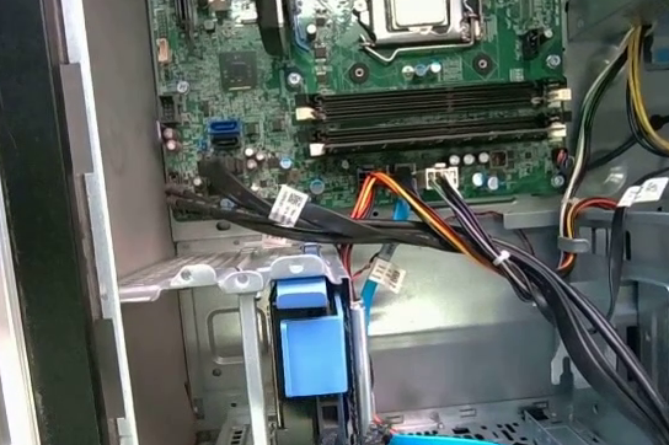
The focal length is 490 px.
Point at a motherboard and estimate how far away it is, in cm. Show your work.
Location: (314, 69)
Edge pixels: (156, 79), (563, 79)
Apparent size = 563 - 156 = 407 px
True size ≈ 24.0 cm
Distance from the camera = focal length * true size / apparent size = 490 * 24.0 / 407 = 28.9 cm
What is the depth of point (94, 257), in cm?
14.6
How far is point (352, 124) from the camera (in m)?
0.289
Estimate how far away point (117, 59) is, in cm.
23.4
